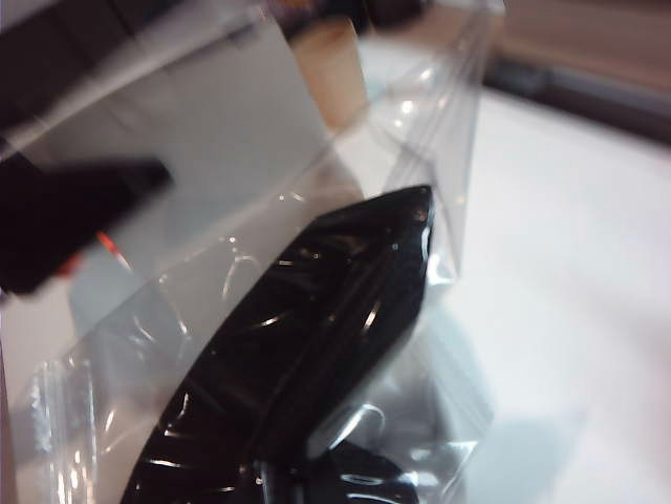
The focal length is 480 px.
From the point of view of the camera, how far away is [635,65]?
454mm

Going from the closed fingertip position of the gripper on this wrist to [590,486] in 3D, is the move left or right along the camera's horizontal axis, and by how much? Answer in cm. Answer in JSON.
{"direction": "right", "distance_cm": 14.4}

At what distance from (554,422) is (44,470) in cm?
38.0

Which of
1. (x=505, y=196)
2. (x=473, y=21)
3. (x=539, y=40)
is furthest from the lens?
(x=473, y=21)

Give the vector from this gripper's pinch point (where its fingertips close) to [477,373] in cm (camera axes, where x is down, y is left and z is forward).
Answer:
(4.5, -10.0, 22.6)

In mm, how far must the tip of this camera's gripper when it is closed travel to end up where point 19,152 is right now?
181

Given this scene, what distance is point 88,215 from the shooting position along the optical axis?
0.21m

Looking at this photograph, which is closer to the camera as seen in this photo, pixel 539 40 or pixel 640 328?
pixel 640 328

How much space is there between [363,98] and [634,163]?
280 millimetres

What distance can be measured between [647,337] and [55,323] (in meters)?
0.52

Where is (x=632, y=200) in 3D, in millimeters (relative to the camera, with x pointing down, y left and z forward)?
(-39, -224, 368)

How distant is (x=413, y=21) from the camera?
673 millimetres

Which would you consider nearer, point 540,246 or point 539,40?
point 540,246

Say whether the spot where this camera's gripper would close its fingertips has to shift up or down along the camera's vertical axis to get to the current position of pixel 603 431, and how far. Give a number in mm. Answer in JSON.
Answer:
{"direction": "down", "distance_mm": 66}

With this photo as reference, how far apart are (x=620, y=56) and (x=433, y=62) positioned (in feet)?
0.65

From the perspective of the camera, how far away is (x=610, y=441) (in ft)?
0.89

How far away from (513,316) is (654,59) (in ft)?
0.96

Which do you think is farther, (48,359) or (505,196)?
(48,359)

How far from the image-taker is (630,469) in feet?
0.85

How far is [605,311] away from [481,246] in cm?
10.2

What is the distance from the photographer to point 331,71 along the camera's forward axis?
496mm

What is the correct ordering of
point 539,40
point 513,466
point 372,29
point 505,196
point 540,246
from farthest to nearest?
point 372,29 > point 539,40 > point 505,196 > point 540,246 > point 513,466

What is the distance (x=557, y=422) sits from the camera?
28.6cm

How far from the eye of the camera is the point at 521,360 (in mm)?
317

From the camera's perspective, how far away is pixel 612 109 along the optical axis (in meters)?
0.44

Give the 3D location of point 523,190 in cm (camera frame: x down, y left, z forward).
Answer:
(-5.1, -15.7, 41.1)

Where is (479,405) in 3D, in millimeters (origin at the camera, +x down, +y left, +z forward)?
(99, -89, 307)
